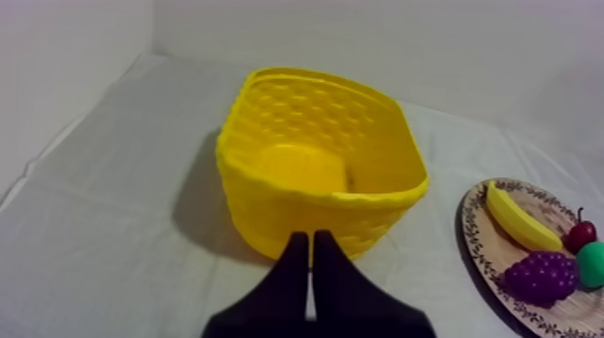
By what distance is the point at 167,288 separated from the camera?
290mm

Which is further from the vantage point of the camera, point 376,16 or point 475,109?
point 475,109

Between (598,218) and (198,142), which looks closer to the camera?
(198,142)

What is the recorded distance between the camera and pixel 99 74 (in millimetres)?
494

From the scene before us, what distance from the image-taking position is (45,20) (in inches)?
12.53

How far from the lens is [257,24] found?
0.639 meters

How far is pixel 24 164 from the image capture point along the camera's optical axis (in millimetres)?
345

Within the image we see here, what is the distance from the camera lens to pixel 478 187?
492mm

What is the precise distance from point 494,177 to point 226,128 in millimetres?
481

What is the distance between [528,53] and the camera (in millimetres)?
612

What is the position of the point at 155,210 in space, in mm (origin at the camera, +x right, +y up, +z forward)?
(-162, -43, 358)

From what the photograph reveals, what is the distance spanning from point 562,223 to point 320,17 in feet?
1.924

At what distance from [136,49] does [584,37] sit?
0.993 metres

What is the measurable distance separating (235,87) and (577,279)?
62.1 centimetres

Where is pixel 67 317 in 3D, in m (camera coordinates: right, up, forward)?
(-0.207, -0.129, 0.236)

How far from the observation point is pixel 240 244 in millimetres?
348

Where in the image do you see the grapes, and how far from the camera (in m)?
[538,277], 0.316 m

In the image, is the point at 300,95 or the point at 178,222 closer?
the point at 178,222
